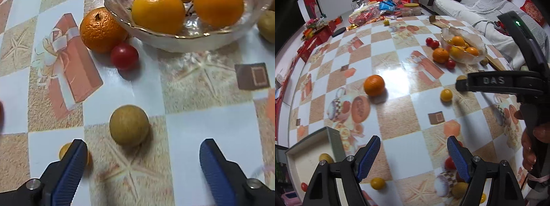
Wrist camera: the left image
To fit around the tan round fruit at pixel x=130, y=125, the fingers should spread 2.7 cm.
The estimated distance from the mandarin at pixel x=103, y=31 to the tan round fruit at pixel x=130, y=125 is 6.9 cm.
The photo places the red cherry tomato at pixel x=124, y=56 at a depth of 14.4 cm.
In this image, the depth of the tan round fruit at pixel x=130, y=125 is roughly 12.3 cm.
